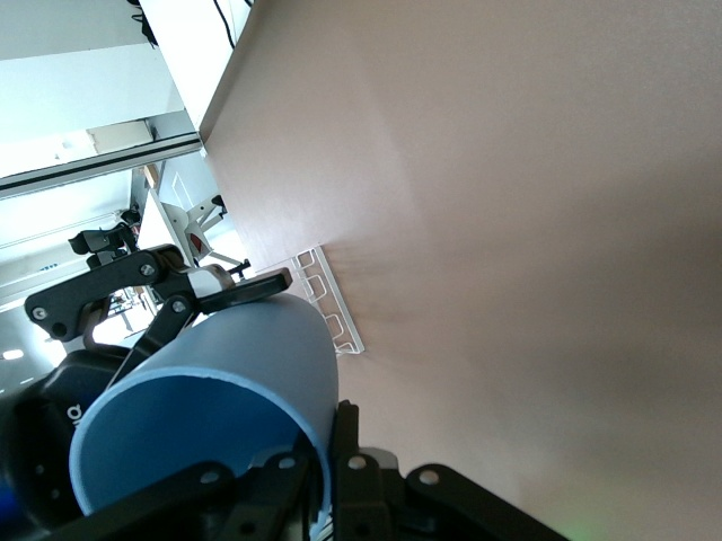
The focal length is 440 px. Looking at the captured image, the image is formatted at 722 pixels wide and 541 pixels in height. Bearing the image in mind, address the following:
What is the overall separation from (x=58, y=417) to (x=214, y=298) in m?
0.123

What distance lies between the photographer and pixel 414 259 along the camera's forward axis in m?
0.629

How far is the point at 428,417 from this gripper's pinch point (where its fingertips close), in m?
0.649

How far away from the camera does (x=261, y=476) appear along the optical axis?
113 millimetres

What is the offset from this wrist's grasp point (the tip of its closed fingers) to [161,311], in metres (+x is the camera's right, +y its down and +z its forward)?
(-0.088, -0.041, 0.048)

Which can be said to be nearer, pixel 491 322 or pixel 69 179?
pixel 491 322

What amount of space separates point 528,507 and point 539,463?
0.350 ft

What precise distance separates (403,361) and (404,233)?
0.825ft

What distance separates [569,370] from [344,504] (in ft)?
1.481

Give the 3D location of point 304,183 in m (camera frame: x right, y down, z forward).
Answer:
(-0.111, -0.165, 0.808)

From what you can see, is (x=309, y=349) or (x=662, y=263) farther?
(x=662, y=263)

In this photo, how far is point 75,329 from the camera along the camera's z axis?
0.736ft

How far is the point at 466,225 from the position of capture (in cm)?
52.1

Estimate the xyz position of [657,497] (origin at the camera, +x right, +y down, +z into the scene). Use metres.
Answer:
(0.303, 0.233, 0.446)

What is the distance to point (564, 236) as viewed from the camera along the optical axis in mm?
421

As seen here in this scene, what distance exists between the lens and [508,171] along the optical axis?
44.5 centimetres

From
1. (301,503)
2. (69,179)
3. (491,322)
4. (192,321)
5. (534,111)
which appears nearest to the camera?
(301,503)

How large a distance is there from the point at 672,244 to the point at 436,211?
0.267 metres

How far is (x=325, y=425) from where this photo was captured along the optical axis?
0.132 metres

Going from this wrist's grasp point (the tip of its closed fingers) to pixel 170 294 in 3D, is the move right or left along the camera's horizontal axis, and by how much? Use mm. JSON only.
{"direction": "left", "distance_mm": 83}

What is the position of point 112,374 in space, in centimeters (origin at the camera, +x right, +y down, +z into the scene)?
(-13.2, 5.4, 22.7)

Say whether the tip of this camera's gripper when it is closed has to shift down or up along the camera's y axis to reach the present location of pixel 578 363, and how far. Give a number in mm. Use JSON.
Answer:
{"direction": "down", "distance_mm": 38}

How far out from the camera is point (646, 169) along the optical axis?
1.113 feet

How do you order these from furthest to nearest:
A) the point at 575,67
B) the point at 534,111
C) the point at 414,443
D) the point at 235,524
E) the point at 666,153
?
the point at 414,443 → the point at 534,111 → the point at 575,67 → the point at 666,153 → the point at 235,524

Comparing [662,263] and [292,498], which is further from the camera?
[662,263]

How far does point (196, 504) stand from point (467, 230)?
0.463 meters

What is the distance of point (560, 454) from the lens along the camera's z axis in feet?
1.768
